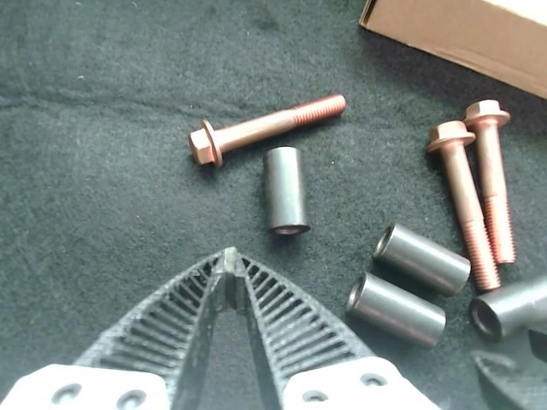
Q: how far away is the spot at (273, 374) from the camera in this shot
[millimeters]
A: Close to 85mm.
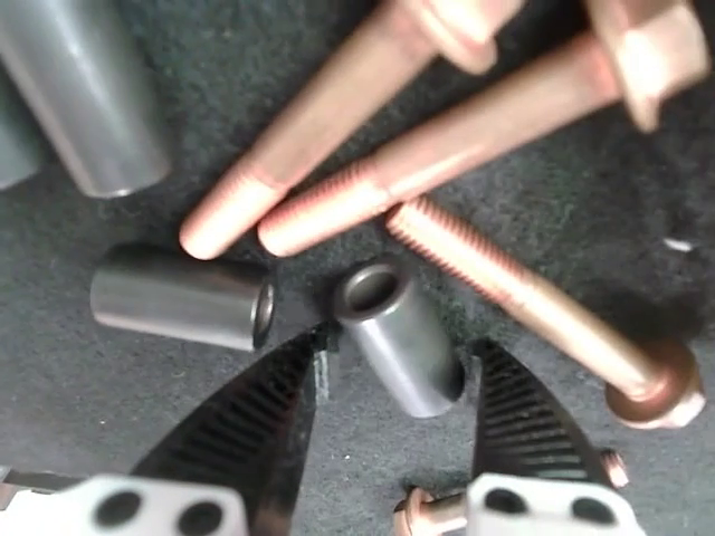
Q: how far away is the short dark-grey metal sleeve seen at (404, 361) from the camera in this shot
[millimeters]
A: Close to 124mm.
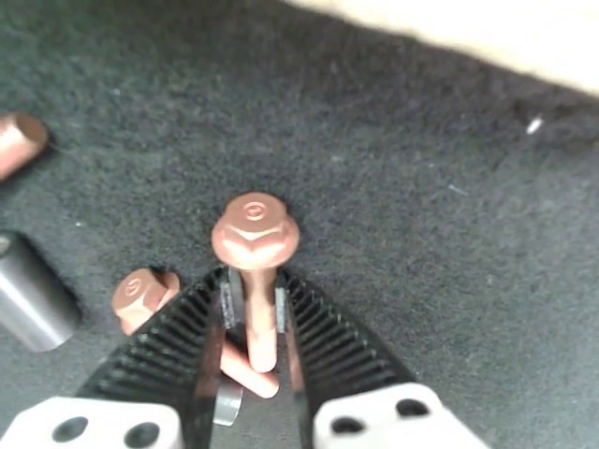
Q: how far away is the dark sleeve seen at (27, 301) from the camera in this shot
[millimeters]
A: Close to 127mm.
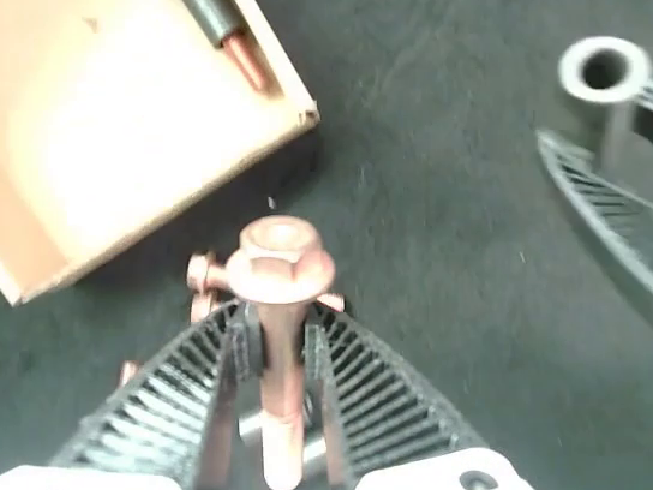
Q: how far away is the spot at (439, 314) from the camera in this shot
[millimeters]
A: Close to 255mm.
